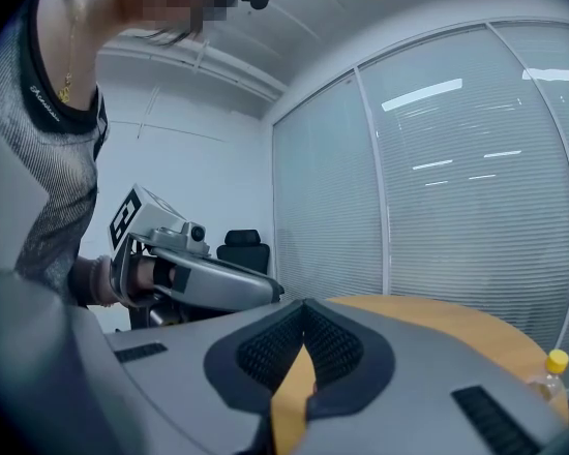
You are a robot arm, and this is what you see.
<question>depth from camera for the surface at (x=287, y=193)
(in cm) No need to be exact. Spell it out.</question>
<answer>one hundred forty-eight centimetres</answer>
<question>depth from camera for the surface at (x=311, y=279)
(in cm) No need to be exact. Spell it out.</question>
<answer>one hundred twenty-five centimetres</answer>
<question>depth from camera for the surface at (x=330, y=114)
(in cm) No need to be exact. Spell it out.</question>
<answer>one hundred six centimetres</answer>
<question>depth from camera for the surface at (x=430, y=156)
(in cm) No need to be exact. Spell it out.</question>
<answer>fifty-seven centimetres</answer>
